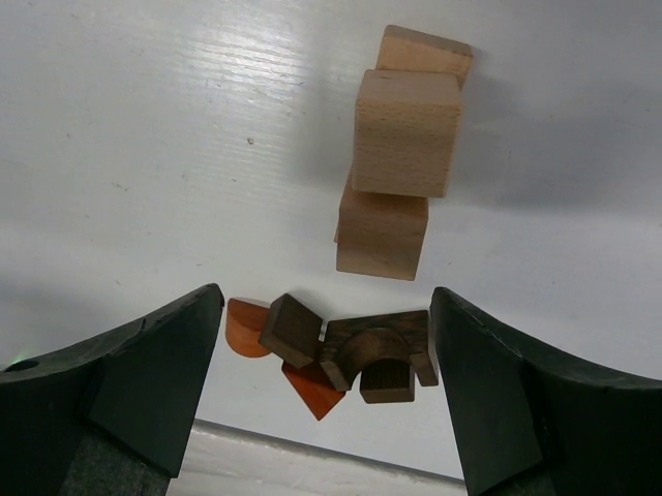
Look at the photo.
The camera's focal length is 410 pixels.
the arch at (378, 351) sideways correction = right by 2.8 centimetres
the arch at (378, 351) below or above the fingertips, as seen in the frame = below
